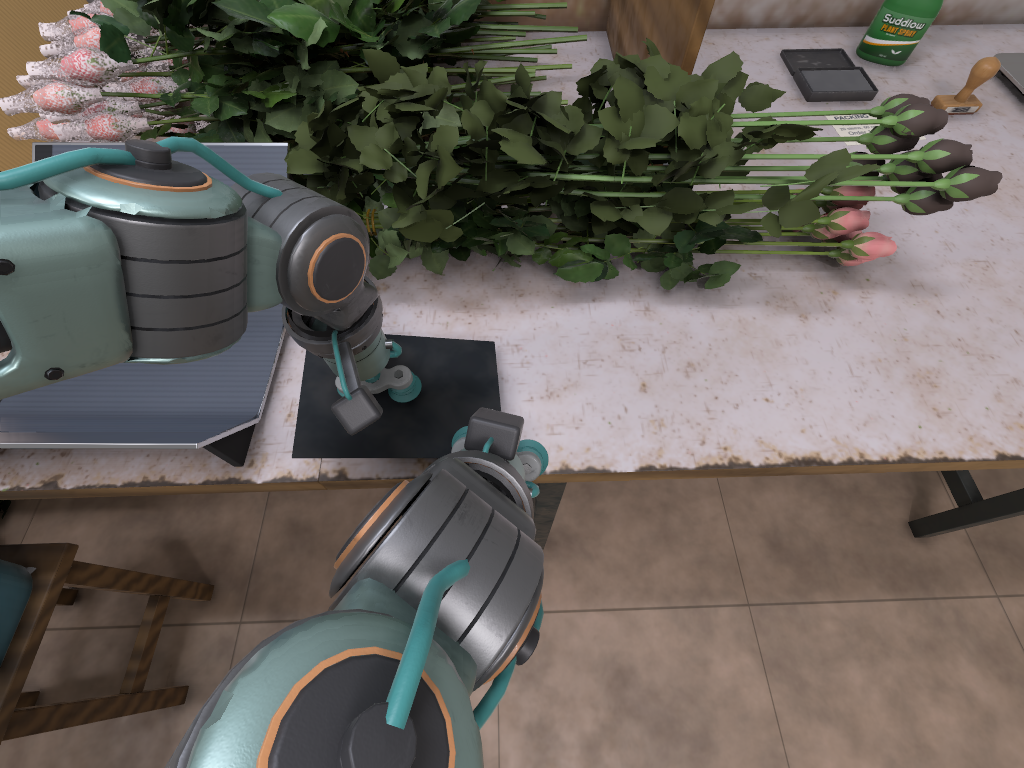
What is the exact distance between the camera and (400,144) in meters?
0.422

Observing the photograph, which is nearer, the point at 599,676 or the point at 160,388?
the point at 160,388

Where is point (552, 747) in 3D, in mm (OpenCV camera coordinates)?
(85, 764, 978)

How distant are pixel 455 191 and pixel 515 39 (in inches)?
21.27

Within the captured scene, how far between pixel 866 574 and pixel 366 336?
1.358 m

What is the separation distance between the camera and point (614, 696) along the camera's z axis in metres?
1.021

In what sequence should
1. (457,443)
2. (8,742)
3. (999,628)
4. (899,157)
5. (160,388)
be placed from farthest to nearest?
(999,628) → (8,742) → (160,388) → (899,157) → (457,443)

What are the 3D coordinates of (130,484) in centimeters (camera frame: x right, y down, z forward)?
(-37.2, 9.8, 45.3)

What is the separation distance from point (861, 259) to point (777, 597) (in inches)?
35.35

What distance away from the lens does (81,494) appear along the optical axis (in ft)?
1.533

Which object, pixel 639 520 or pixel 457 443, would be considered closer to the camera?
pixel 457 443

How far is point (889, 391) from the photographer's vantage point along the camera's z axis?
0.501 m

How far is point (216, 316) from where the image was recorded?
22.2cm

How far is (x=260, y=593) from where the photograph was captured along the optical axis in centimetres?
112.0

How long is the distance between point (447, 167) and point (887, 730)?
1.392 meters

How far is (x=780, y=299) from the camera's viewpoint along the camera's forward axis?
1.841 feet

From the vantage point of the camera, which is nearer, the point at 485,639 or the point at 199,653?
the point at 485,639

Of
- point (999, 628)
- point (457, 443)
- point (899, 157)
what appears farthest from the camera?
point (999, 628)

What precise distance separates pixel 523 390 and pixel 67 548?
0.792 m

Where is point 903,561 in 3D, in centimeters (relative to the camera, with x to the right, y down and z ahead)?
(97.0, 44.0, 115.3)

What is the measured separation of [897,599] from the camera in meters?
1.112

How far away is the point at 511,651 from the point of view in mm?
168

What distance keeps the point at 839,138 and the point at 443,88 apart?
392mm
